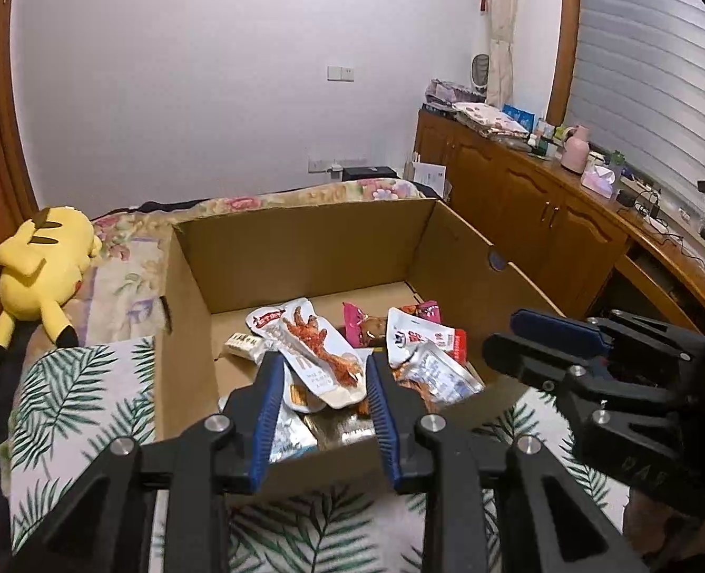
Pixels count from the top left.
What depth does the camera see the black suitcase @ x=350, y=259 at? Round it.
not visible
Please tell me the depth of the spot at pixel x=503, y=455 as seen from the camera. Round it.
~7 centimetres
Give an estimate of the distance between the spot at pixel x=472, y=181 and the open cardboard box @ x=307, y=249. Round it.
~162 centimetres
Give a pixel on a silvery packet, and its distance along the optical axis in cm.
x=440, y=376, 28 centimetres
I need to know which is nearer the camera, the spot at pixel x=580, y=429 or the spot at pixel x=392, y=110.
the spot at pixel x=580, y=429
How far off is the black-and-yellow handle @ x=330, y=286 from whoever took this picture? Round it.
black-and-yellow handle not found
